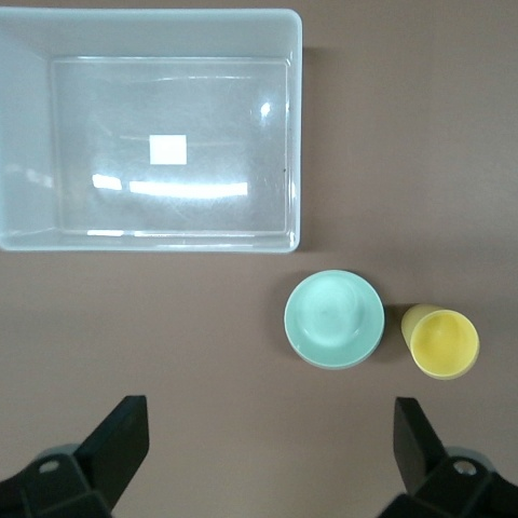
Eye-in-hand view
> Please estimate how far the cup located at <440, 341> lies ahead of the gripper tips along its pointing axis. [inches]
13.4 in.
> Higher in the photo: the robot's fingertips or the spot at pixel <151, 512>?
The robot's fingertips.
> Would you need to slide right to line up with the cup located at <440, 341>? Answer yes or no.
Yes.
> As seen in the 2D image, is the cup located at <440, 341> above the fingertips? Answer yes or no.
Yes.
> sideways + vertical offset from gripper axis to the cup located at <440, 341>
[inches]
Right: 7.3 in and down: 2.5 in.
